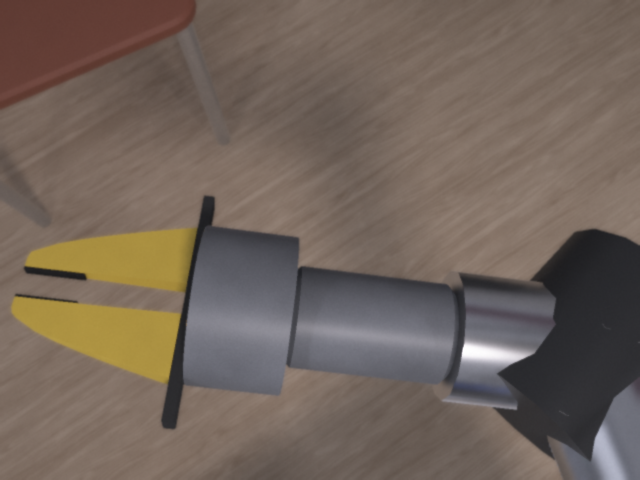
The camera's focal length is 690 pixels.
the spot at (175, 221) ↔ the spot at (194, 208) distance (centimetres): 4
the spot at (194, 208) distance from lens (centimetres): 134
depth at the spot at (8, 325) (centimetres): 129
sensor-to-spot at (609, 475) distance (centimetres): 30
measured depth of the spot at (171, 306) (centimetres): 129
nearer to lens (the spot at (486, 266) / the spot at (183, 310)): spot at (183, 310)
